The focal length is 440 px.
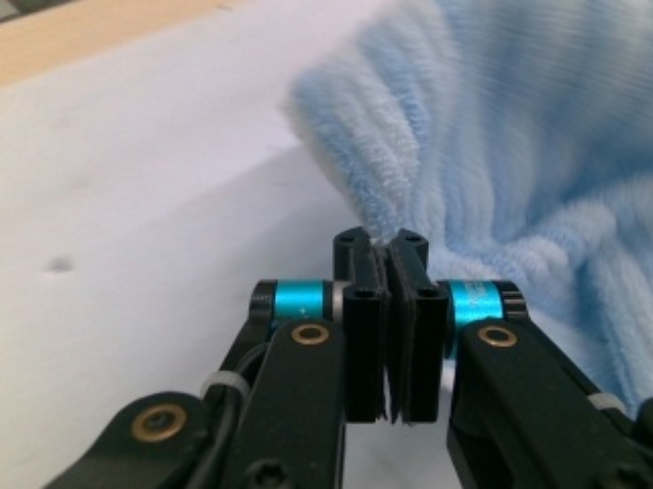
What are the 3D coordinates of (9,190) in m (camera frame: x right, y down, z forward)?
(-0.112, -0.019, 0.156)

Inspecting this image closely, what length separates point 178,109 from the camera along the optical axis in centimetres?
18.1

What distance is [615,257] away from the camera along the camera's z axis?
5.31 inches

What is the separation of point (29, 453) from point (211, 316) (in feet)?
0.186

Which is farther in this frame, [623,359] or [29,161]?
[29,161]

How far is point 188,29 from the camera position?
20.8 cm

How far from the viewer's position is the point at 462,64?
0.136 meters

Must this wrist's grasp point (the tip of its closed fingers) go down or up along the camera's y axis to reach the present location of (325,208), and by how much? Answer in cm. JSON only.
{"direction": "up", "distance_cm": 2.0}

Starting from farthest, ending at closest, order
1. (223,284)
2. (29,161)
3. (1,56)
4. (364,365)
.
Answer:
(1,56) > (29,161) > (223,284) > (364,365)

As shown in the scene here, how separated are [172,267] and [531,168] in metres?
0.124

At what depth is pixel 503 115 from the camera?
0.479 feet

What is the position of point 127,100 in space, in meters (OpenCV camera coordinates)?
(-0.082, -0.059, 0.182)

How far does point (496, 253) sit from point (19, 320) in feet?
0.482

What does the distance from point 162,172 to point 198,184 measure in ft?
0.049

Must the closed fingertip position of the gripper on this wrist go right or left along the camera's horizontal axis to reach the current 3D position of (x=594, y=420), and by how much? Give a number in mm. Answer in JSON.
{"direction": "right", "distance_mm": 22}

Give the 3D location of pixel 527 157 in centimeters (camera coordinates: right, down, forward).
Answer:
(6.9, -3.0, 15.0)

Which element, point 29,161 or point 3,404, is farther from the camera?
point 29,161

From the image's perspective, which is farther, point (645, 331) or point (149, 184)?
point (149, 184)

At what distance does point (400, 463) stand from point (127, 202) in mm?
123

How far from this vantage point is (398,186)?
4.82 inches

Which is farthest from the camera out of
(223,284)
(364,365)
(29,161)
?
(29,161)

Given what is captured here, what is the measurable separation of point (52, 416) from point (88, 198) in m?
0.073

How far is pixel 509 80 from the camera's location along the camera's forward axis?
13.8 cm

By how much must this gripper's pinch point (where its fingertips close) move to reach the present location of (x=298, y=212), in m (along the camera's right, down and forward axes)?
(-0.021, -0.019, 0.046)

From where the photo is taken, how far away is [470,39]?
0.439 ft

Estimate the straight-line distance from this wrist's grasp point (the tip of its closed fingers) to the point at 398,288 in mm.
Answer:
29

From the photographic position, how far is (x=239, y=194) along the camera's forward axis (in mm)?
162
